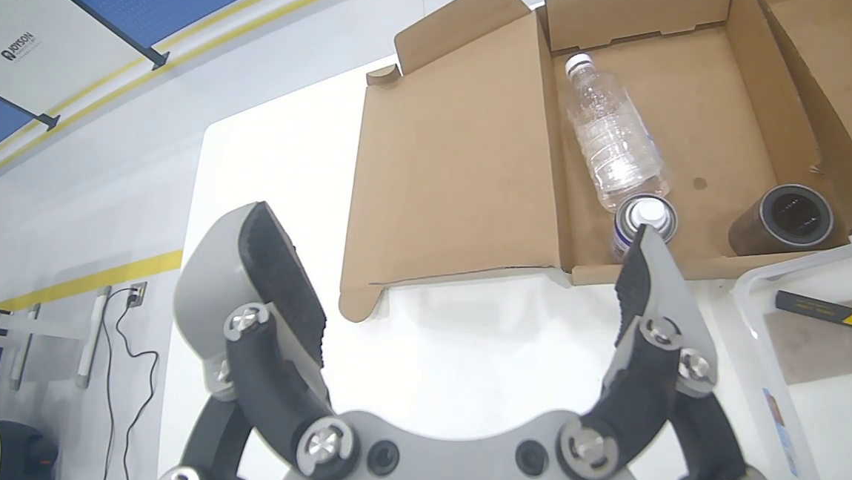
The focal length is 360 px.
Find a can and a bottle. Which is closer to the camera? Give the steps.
Can: pixel (640, 208), depth ~ 26.1 cm
Bottle: pixel (624, 162), depth ~ 33.2 cm
Comparison: 26.1 < 33.2
Closer to the camera: can
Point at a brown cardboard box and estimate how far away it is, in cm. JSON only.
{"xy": [473, 176], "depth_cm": 38.6}
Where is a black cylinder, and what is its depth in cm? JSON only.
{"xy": [792, 217], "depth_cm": 27.0}
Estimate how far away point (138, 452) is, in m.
1.251
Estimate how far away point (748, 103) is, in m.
0.363
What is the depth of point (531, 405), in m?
0.332
